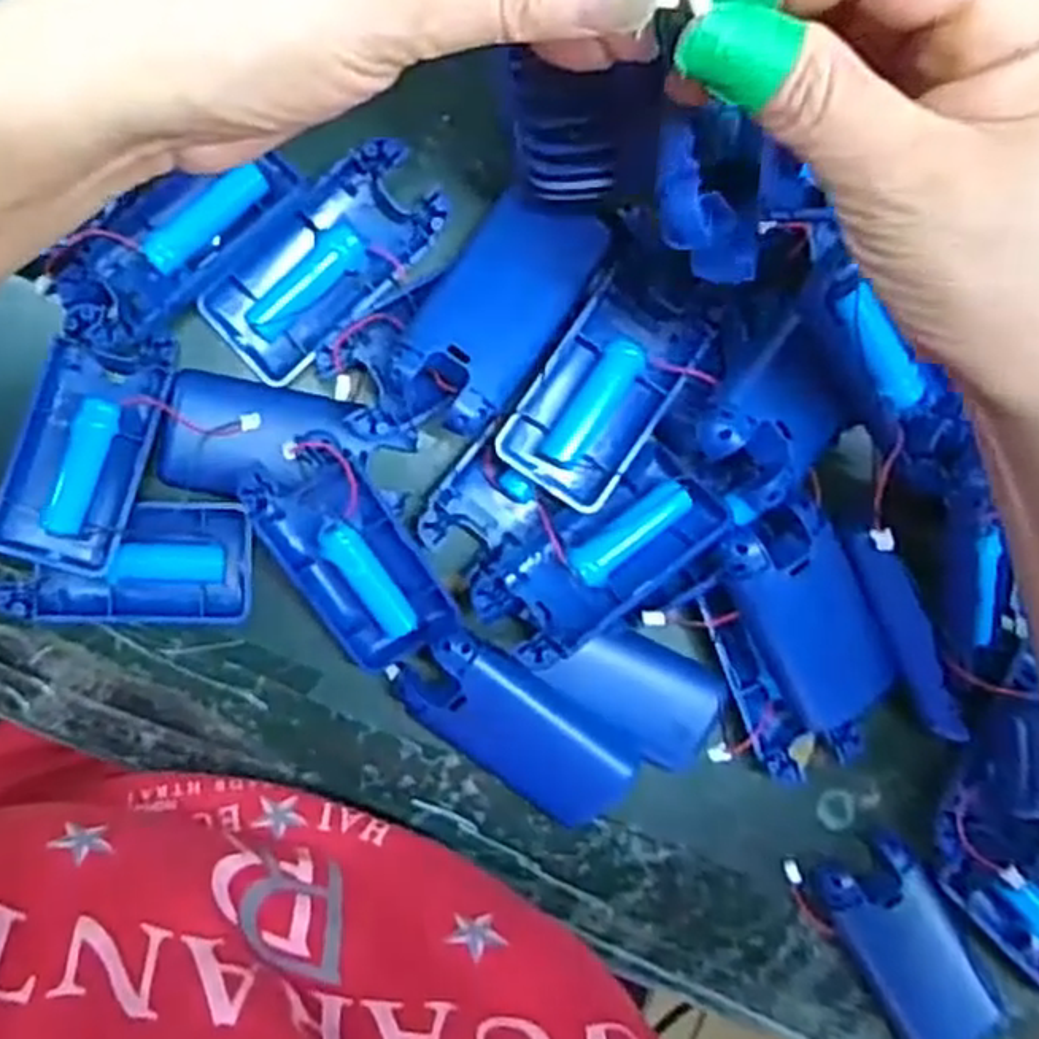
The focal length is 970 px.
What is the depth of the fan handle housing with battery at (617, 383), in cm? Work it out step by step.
Opposite edges: (675, 316), (552, 496)
Physical span ≈ 8.2 cm
Span in pixels = √((675 − 552)² + (496 − 316)²) = 218 px
Distance = focal length × physical span / span in pixels = 970 × 8.2 / 218 = 36.5 cm
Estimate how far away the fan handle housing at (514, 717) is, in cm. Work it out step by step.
Opposite edges: (416, 656), (619, 802)
Physical span ≈ 9.7 cm
Span in pixels = √((619 − 416)² + (802 − 656)²) = 250 px
Distance = focal length × physical span / span in pixels = 970 × 9.7 / 250 = 37.6 cm
